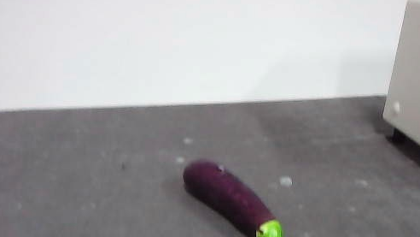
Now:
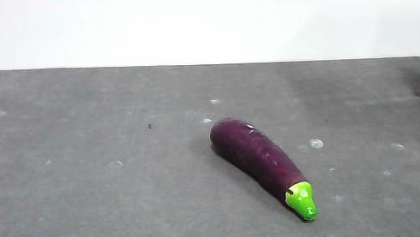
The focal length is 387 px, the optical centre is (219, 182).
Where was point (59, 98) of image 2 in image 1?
[32, 140]
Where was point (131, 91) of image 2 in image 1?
[104, 132]
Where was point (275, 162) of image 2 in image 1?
[246, 202]
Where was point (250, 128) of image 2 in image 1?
[221, 170]
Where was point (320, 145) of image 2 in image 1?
[289, 183]
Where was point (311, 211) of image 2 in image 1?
out of view
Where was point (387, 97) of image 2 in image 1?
[351, 136]
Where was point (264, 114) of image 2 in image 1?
[235, 153]
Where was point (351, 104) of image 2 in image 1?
[317, 143]
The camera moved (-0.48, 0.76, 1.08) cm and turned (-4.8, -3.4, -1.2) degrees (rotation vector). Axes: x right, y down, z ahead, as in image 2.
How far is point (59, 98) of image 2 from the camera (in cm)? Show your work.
Same point in image 1: (32, 140)
Lens distortion: small
Without the rotation = (32, 140) rotated by (4.8, 3.4, 1.2) degrees = (59, 105)
Parallax in y = 105 − 98 = 7 px, too small to triangulate
Depth by eye ≈ 58.9 cm
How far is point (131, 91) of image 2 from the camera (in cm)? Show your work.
Same point in image 1: (104, 132)
Lens distortion: small
Without the rotation = (104, 132) rotated by (4.8, 3.4, 1.2) degrees = (129, 97)
Parallax in y = 97 − 91 = 6 px, too small to triangulate
Depth by eye ≈ 61.3 cm
